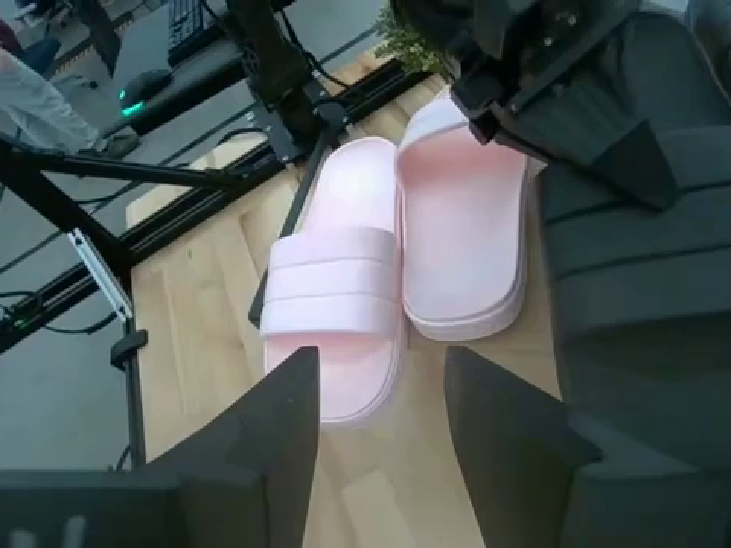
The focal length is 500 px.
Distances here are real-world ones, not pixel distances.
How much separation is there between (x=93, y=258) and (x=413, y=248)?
0.573 m

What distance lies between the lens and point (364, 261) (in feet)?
1.036

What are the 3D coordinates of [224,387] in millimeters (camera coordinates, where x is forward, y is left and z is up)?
(566, 164, -132)

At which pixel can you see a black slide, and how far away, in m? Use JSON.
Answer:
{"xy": [683, 289], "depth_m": 0.211}

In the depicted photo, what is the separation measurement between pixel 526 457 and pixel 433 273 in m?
0.251

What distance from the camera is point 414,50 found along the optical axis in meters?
0.571

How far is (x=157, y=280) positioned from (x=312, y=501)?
0.444 m

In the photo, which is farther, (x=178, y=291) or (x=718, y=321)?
(x=178, y=291)

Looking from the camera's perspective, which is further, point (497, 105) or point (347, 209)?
point (347, 209)

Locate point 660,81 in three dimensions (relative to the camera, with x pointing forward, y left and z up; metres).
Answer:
(0.252, -0.146, 0.096)

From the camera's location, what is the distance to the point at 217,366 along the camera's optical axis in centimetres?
59.0

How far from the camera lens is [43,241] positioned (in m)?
3.078

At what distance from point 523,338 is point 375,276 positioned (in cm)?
9.9

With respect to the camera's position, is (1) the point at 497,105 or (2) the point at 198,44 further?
(2) the point at 198,44

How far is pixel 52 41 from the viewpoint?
4161 mm

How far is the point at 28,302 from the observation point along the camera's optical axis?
2.665 ft

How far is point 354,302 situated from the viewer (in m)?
0.306

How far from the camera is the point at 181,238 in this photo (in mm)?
780
